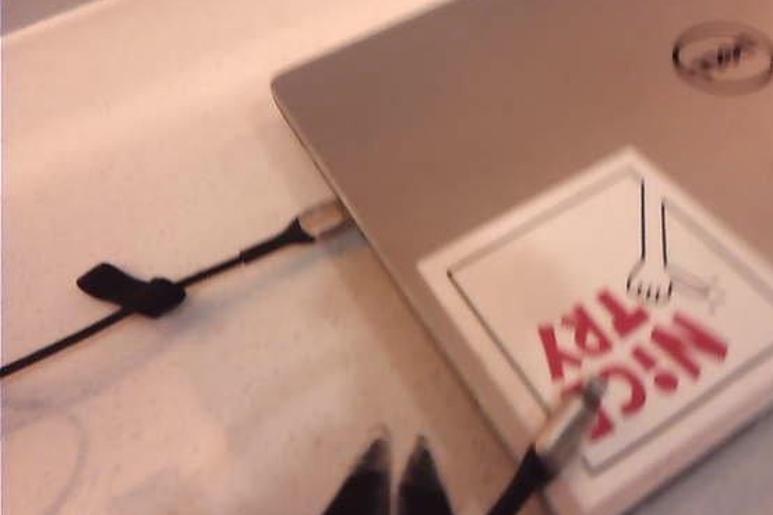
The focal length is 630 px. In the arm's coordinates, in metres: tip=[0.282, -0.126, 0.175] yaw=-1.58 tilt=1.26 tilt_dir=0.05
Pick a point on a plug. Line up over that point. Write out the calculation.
Plug: pixel (568, 420)
Spot straight below the gripper: below the image
Gap right in the image ≈ 0.027 m
Gap up in the image ≈ 0.036 m
Image right, in the arm's axes = (cos(yaw), sin(yaw)) = (cos(-1.58), sin(-1.58)) = (-0.009, -1.000)
Image up, in the arm's axes = (-sin(yaw), cos(yaw)) = (1.000, -0.009)
Move = gap right · image right + gap up · image up = 0.027 · (-0.009, -1.000) + 0.036 · (1.000, -0.009) = (0.036, -0.027) m
Goal = tip + move = (0.282, -0.126) + (0.036, -0.027) = (0.318, -0.153) m
Distance to move = √(0.036² + (-0.027)²) = 0.045 m
Lined up before moving (within 0.02 m)? 0.045 ≥ 0.02, so no
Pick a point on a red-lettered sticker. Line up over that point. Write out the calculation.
Red-lettered sticker: pixel (628, 324)
Spot straight below the gripper: below the image
Gap right in the image ≈ 0.046 m
Gap up in the image ≈ 0.066 m
Image right, in the arm's axes = (cos(yaw), sin(yaw)) = (cos(-1.58), sin(-1.58)) = (-0.009, -1.000)
Image up, in the arm's axes = (-sin(yaw), cos(yaw)) = (1.000, -0.009)
Move = gap right · image right + gap up · image up = 0.046 · (-0.009, -1.000) + 0.066 · (1.000, -0.009) = (0.066, -0.047) m
Goal = tip + move = (0.282, -0.126) + (0.066, -0.047) = (0.348, -0.173) m
Distance to move = √(0.066² + (-0.047)²) = 0.081 m
Lined up before moving (within 0.02 m)? 0.081 ≥ 0.02, so no
